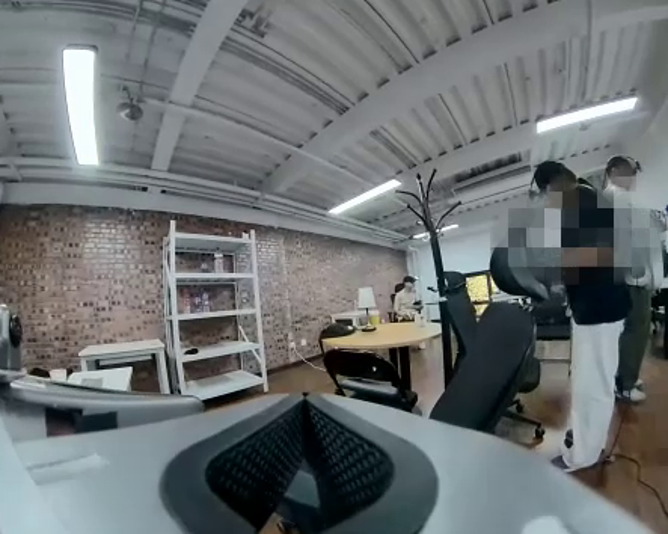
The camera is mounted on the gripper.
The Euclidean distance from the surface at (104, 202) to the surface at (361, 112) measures 3.06 metres.
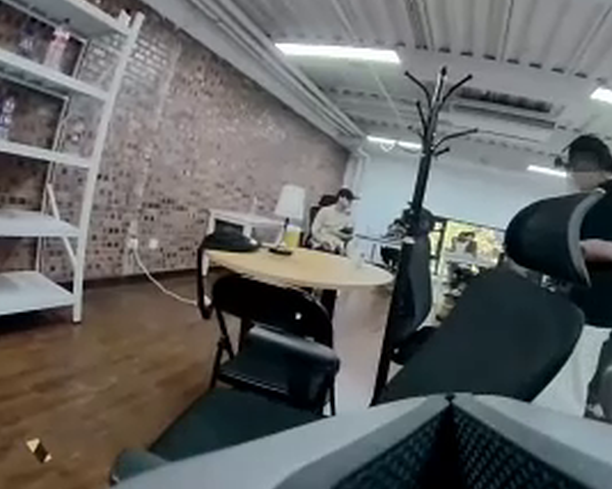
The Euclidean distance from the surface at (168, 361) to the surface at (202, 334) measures 0.51 metres.
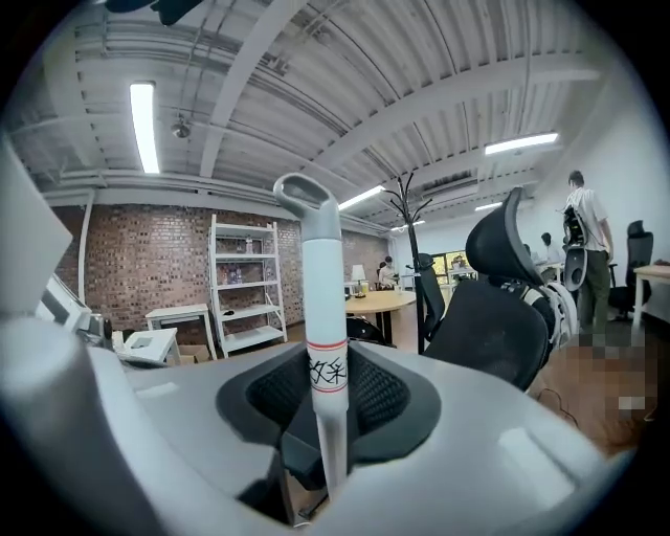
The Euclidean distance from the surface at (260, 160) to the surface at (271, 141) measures 0.46 metres.
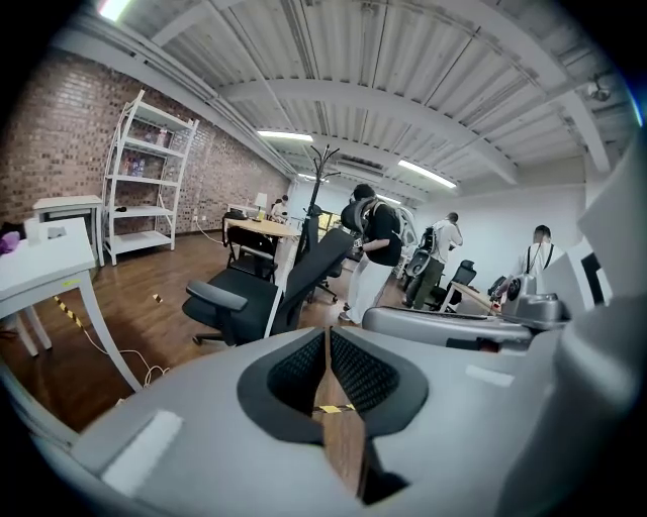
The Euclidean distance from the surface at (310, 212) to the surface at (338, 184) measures 4.12 metres.
